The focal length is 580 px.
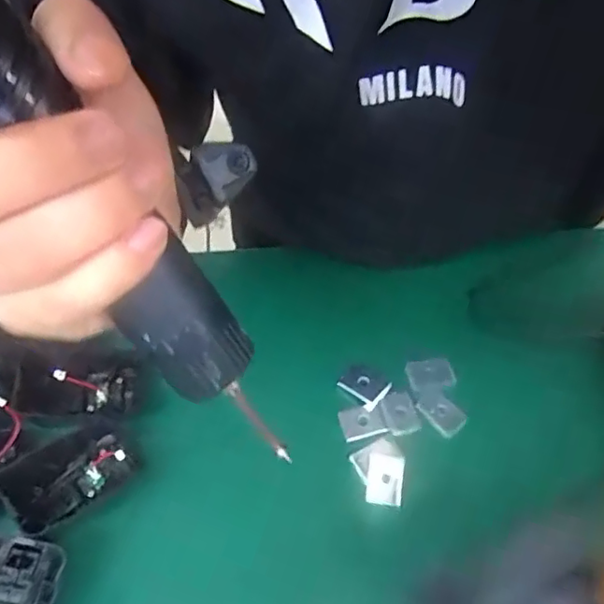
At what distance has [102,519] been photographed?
32.9cm

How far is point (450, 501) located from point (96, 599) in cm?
20.5

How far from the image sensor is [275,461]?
0.37 metres

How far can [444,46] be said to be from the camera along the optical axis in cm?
26.3

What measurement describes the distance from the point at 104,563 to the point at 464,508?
20.7cm

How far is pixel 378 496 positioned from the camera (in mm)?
334

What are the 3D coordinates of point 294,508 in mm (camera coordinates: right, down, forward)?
(-5, 129, 362)

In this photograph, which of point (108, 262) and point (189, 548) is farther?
point (189, 548)

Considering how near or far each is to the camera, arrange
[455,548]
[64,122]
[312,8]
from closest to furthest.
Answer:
[64,122] < [312,8] < [455,548]

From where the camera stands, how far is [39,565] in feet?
1.01

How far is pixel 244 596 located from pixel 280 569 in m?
0.03

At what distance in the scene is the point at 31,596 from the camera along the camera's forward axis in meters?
0.30

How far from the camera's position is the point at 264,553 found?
0.35m

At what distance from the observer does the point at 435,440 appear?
0.36 metres

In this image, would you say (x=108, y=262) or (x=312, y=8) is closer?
(x=108, y=262)

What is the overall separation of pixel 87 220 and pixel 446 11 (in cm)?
17.8

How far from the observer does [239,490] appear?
36.3cm

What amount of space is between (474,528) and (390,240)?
190mm

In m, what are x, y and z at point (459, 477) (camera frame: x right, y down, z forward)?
(0.095, 0.105, 0.346)

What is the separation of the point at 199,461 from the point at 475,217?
0.23 meters

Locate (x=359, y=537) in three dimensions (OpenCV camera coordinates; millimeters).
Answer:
(35, 142, 348)

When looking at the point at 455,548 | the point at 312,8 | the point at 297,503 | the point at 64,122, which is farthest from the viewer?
the point at 297,503

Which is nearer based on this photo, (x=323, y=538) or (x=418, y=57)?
(x=418, y=57)
